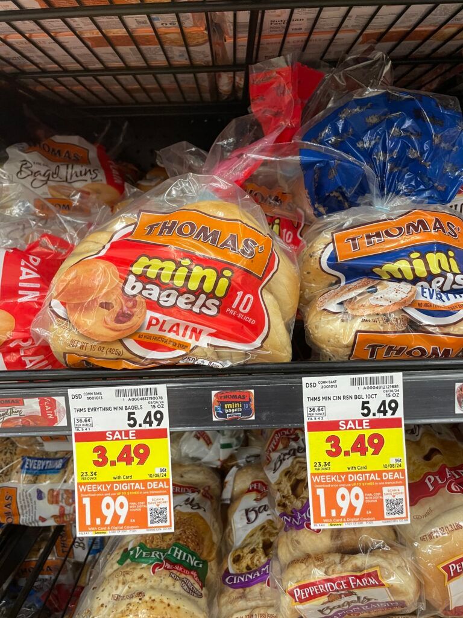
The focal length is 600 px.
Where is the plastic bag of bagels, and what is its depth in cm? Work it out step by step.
Pixel: (175, 283)
Edge pixels: (38, 317), (293, 259)
Size in the image = √((293 − 38)² + (317 − 259)²) = 262 px
Physical size ≈ 19.5 cm
Distance = focal length × physical size / size in the image = 600 × 19.5 / 262 = 44.7 cm
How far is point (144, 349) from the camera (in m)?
0.441
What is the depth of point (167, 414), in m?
0.438
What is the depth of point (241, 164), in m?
0.529
